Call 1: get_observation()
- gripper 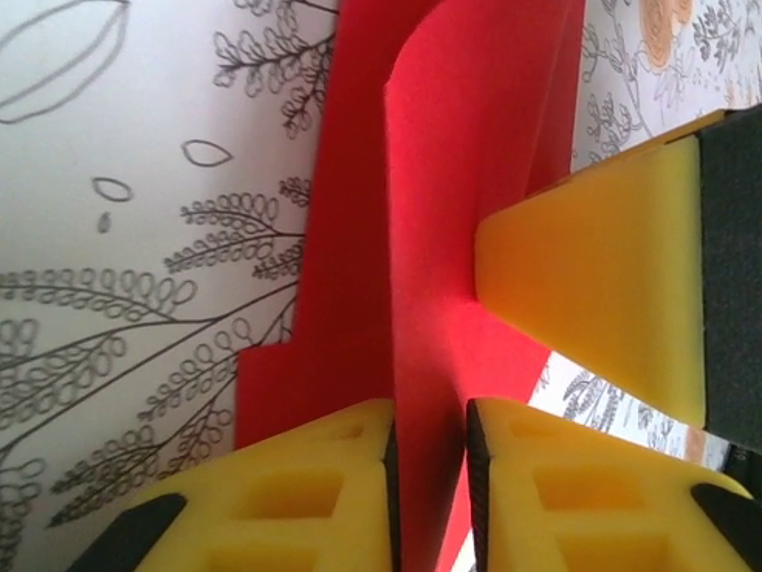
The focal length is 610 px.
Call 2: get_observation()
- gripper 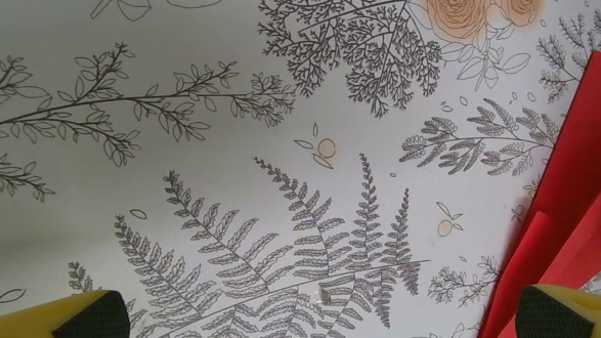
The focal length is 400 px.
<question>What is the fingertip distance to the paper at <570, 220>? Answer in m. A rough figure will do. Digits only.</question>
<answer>0.19</answer>
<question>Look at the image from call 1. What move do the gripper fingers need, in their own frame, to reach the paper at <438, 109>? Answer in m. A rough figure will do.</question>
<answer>0.00 to the right / 0.04 up / 0.03 forward</answer>
